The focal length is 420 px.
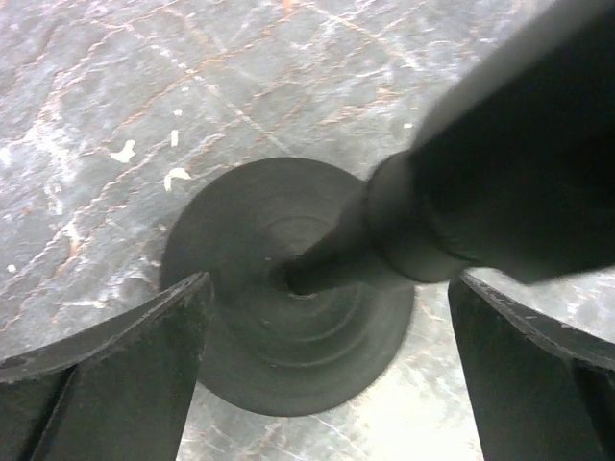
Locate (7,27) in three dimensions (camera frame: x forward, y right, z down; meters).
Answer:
(0.191, -0.132, -0.090)

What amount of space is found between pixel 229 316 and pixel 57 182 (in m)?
0.094

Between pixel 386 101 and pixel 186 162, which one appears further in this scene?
pixel 386 101

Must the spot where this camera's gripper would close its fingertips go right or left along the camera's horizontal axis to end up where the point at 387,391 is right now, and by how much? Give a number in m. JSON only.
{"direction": "right", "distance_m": 0.029}

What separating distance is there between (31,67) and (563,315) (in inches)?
11.53

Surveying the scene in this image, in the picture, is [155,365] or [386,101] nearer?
[155,365]

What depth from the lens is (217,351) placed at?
165 mm

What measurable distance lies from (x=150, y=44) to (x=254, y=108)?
0.186 feet

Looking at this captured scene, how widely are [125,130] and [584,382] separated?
0.636 feet

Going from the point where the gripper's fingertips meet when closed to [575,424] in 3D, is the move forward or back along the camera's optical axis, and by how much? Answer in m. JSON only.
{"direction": "back", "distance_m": 0.080}

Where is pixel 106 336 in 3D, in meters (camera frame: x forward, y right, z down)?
(0.093, -0.043, 0.023)

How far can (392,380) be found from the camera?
0.195m

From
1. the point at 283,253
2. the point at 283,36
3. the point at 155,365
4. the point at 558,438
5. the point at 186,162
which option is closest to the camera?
the point at 558,438

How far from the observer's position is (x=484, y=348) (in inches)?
4.36

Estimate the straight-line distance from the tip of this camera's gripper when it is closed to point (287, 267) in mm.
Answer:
27

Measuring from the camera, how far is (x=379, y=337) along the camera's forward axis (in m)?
0.180

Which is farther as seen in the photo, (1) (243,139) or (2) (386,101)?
(2) (386,101)

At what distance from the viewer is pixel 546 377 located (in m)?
0.079

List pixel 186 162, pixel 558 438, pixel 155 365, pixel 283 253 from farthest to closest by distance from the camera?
pixel 186 162
pixel 283 253
pixel 155 365
pixel 558 438

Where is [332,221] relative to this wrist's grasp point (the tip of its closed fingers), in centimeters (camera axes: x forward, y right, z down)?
(3.5, 0.3, -2.3)

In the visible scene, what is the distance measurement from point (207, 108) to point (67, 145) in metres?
0.062

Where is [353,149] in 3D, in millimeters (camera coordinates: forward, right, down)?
(216, 24, -42)

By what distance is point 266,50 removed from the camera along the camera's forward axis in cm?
21.7

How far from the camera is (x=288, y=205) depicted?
0.183 m

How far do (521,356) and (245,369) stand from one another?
0.108 metres

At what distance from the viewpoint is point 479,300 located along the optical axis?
4.54 inches

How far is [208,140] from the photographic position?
0.200 metres
